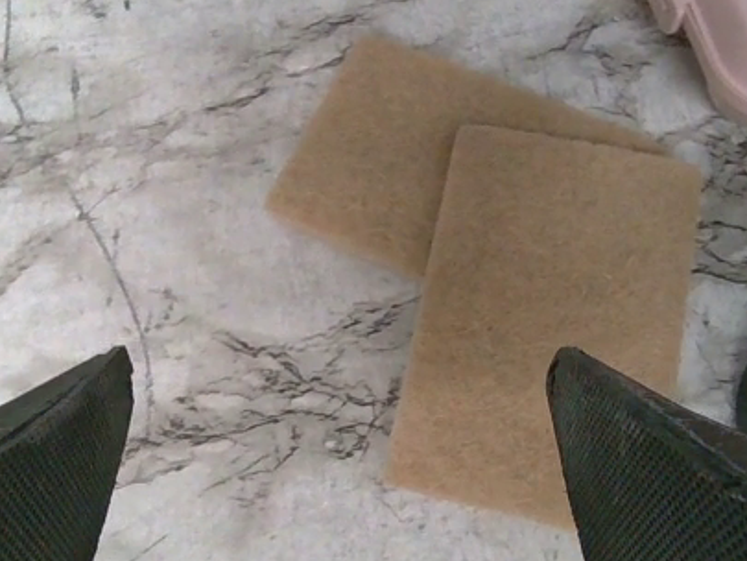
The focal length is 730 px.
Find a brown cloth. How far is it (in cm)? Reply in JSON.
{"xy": [565, 238], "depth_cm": 28.2}
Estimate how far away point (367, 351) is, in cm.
29.2
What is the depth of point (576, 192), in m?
0.286
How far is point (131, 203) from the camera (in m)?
0.321
